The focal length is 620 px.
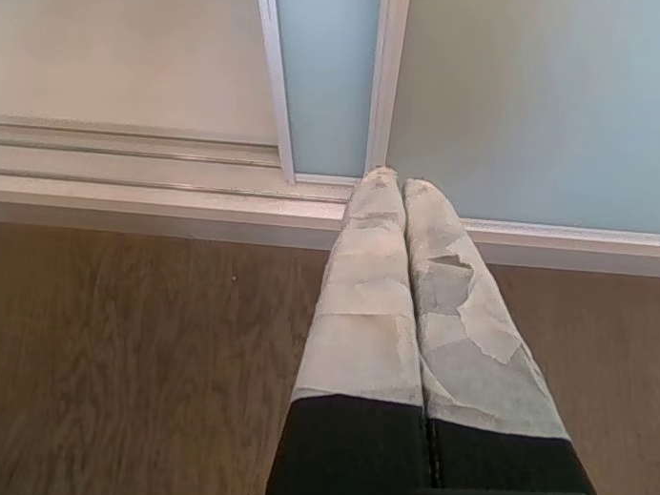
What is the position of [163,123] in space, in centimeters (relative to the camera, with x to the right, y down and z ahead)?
(-20.2, -15.2, 74.9)

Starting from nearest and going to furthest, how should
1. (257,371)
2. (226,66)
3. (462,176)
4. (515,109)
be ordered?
1. (515,109)
2. (462,176)
3. (257,371)
4. (226,66)

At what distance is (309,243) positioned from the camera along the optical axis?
0.75 m

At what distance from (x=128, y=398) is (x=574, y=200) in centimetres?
52.6

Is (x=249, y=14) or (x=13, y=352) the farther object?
(x=249, y=14)

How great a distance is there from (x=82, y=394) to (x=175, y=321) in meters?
0.13

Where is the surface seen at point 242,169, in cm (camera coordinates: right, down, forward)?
(-10.3, -9.3, 73.0)

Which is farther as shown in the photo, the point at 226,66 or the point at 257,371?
the point at 226,66

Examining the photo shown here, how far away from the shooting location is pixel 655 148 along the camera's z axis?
1.761ft

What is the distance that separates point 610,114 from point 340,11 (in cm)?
23.9

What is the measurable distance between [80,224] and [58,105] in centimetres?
15.0

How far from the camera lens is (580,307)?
731 mm

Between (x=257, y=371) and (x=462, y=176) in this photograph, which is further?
(x=257, y=371)

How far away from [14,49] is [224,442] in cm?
56.5

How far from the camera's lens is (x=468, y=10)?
1.358 feet

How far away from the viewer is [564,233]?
68.6cm

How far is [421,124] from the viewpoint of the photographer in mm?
536

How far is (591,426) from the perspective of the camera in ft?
2.23

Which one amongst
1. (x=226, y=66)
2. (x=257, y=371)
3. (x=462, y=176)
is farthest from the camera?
(x=226, y=66)

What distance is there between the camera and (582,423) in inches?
26.76

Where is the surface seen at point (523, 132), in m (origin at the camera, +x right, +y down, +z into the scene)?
(0.169, -0.101, 0.532)

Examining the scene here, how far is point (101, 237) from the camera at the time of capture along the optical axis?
76.7 cm

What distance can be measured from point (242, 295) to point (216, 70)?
0.952ft
